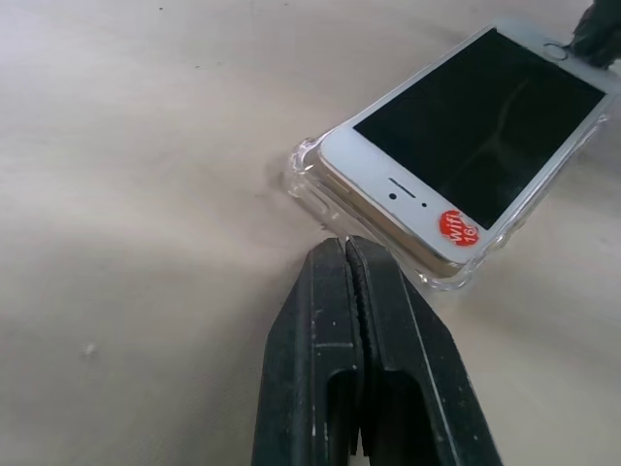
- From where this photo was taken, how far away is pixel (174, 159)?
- 0.114 m
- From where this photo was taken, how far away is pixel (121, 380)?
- 0.081 m
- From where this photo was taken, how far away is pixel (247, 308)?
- 0.093 m
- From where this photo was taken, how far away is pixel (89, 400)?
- 0.078 m
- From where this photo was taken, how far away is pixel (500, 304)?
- 0.107 m
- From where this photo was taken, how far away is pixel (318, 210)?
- 0.112 m
